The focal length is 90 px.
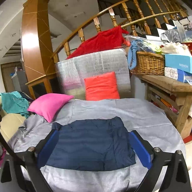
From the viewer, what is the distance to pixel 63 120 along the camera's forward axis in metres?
0.718

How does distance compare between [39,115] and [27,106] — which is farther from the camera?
[27,106]

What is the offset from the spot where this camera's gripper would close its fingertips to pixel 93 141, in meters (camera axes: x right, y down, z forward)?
(-0.008, 0.152, 0.237)

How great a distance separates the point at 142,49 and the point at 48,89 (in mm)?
1153

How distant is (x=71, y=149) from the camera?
334 millimetres

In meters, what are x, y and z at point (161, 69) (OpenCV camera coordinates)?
(0.564, -0.242, 0.613)

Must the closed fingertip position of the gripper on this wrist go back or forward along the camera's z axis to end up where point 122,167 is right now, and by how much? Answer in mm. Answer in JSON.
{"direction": "forward", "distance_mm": 120}

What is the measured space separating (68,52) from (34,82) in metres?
0.643

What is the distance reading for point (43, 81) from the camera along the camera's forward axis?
40.84 inches

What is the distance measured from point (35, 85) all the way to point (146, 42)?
141.2 centimetres

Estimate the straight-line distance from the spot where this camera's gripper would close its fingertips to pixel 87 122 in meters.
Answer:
0.378

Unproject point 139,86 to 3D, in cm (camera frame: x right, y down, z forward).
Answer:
(60.6, -13.6, 116.2)

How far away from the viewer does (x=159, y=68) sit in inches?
24.16

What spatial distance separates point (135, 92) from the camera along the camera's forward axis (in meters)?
1.198

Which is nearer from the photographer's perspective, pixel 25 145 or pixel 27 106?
pixel 25 145

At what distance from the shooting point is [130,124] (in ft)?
1.681

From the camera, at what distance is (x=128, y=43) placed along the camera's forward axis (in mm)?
732

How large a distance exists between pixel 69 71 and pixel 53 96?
473 millimetres

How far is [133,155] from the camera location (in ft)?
0.881

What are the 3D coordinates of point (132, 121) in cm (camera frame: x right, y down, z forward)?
(23.9, 16.0, 53.0)

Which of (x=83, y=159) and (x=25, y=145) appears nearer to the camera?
(x=83, y=159)

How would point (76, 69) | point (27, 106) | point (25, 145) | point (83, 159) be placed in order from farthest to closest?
point (76, 69), point (27, 106), point (25, 145), point (83, 159)

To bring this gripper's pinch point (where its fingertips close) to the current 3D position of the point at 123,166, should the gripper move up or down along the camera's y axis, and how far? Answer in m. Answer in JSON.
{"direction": "down", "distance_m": 0.207}

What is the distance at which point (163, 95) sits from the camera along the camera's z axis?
0.738m

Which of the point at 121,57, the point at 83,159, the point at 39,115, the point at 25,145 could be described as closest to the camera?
the point at 83,159

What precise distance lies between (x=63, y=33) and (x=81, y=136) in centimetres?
432.9

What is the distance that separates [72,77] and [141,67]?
0.874 metres
